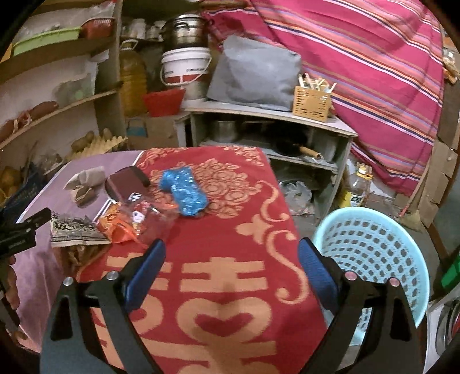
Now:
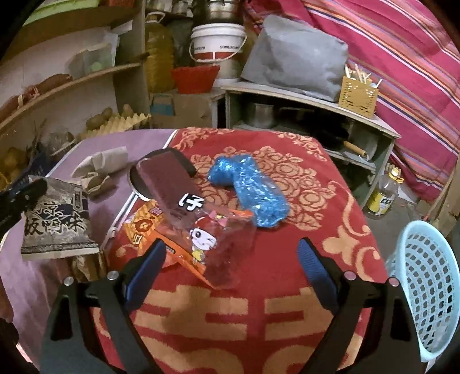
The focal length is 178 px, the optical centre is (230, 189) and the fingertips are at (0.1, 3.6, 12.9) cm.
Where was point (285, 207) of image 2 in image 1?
[203, 200]
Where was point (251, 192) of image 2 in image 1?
[181, 192]
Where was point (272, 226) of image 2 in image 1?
[195, 215]
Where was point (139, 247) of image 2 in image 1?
[108, 230]
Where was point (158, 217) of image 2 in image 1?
[121, 211]
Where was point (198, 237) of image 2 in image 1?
[135, 215]
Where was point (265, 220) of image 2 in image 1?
[188, 210]
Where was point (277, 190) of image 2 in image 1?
[199, 189]
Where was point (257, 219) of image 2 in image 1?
[183, 209]
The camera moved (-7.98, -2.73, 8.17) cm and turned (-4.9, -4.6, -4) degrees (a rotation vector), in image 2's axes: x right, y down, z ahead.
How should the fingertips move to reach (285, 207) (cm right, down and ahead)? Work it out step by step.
Match in image 1: (203, 200)
Lens distortion: small
With the camera's turn undone = (203, 200) rotated by (4.9, 4.6, 4) degrees = (217, 183)
Disparity in x = 217 − 285 = -68 px
Pixels from centre = 217 − 230 = -13 px
Depth = (focal length × move right − pixels from centre × move ahead) ÷ disparity = (178 × (-7.98) − (-13) × 8.17) ÷ (-68) = (-1420.44 − (-106.21)) ÷ (-68) = -1314.23 ÷ (-68) = 19.3 cm
Right of the camera ≈ 6.2 cm
Down from the camera ≈ 2.1 cm
Offset = (right, down, depth) − fingertips = (6.2, 2.1, 19.3) − (0.1, 3.6, 12.9) = (6.1, -1.5, 6.4) cm
Would closing now pinch that exact spot? no
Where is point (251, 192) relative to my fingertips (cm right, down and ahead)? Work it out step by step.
Match in image 1: (181, 192)
Lens distortion: small
With the camera's turn undone = (181, 192) rotated by (4.9, 4.6, 4) degrees = (196, 174)
Disparity in x = 196 − 251 = -55 px
Pixels from centre = 196 − 230 = -34 px
Depth = (focal length × move right − pixels from centre × move ahead) ÷ disparity = (178 × (-7.98) − (-34) × 8.17) ÷ (-55) = (-1420.44 − (-277.78)) ÷ (-55) = -1142.66 ÷ (-55) = 20.8 cm
Right of the camera ≈ 2.5 cm
Down from the camera ≈ 0.5 cm
Offset = (right, down, depth) − fingertips = (2.5, 0.5, 20.8) − (0.1, 3.6, 12.9) = (2.4, -3.1, 7.9) cm
Would closing now pinch that exact spot? no
